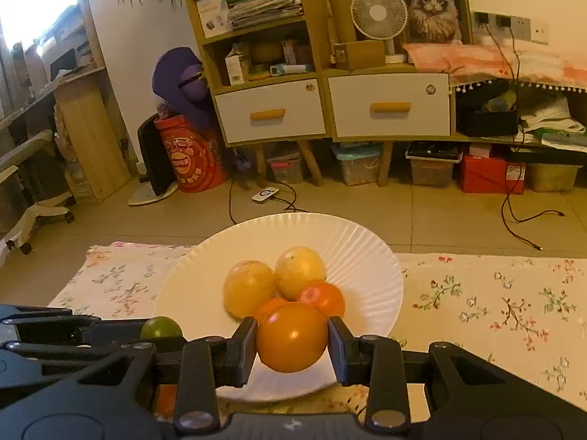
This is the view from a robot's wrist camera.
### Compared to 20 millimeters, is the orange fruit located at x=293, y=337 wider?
yes

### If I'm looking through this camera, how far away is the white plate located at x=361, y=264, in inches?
11.1 inches

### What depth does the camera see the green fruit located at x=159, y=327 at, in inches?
7.4 inches

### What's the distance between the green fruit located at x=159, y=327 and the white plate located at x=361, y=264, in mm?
174 millimeters

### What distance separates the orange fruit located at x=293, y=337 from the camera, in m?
0.131 meters

